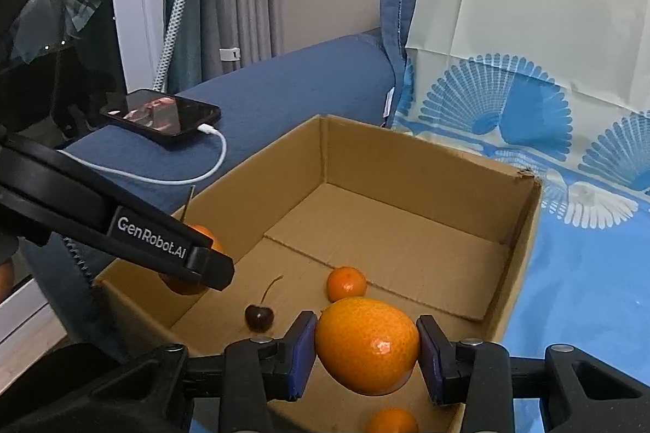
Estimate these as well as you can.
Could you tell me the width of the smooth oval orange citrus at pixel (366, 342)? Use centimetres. My estimate is 3.2 cm.
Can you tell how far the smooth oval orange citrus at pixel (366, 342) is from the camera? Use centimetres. About 11.7 cm from the camera.
